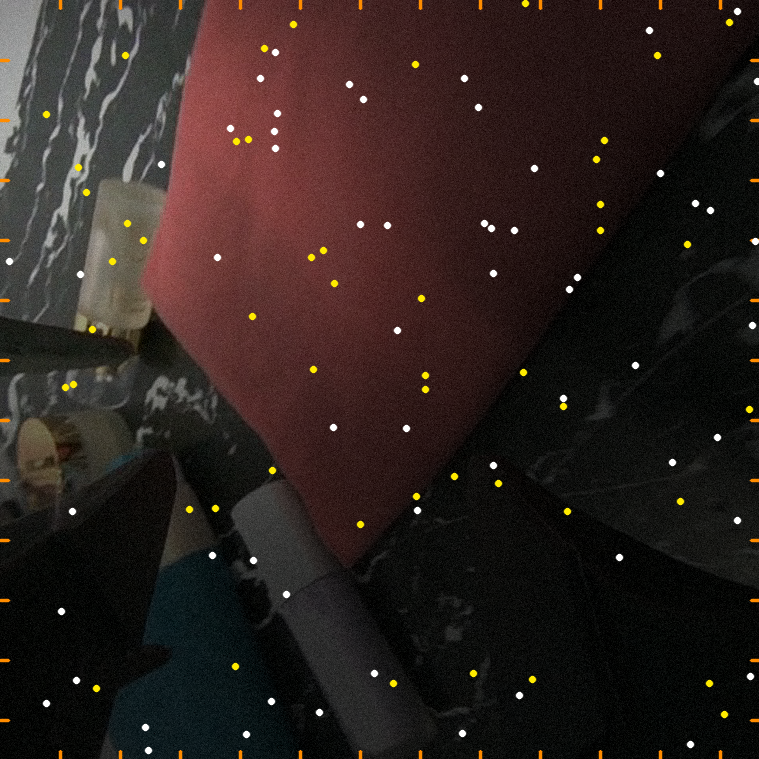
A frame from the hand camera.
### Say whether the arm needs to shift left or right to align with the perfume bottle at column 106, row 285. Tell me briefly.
Left, I think.

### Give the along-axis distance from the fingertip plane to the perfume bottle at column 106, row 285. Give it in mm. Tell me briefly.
Around 178 mm to go.

